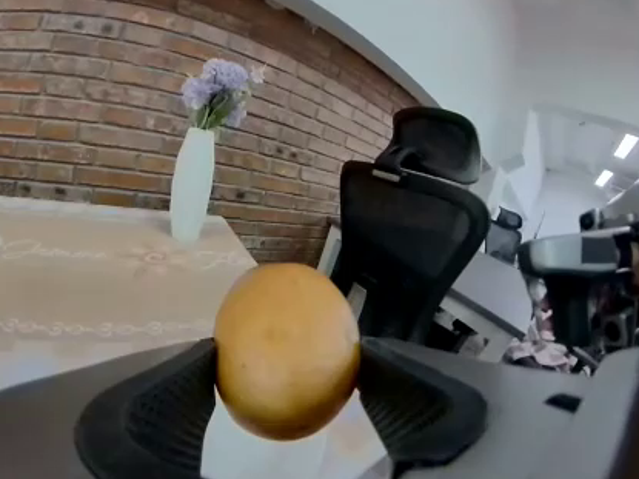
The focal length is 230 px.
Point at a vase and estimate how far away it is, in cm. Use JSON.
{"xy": [191, 184], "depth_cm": 39.8}
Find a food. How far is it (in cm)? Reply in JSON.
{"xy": [284, 325], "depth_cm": 7.7}
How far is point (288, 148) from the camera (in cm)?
82.7
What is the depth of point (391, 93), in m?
0.969
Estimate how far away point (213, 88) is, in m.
0.334
